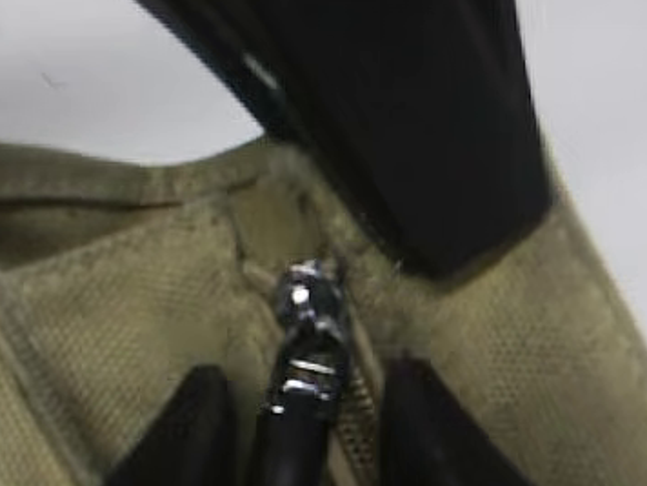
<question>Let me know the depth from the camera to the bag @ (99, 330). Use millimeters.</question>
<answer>Approximately 133 mm.</answer>
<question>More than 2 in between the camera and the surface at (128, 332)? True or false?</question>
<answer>True.</answer>
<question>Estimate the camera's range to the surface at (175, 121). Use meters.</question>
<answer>Maybe 0.379 m.</answer>
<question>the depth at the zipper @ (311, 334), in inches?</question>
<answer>Estimated at 5.2 in.</answer>
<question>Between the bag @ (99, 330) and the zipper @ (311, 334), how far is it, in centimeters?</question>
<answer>Around 3.2 cm, point to point.</answer>
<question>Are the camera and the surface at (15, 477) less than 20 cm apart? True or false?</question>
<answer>True.</answer>
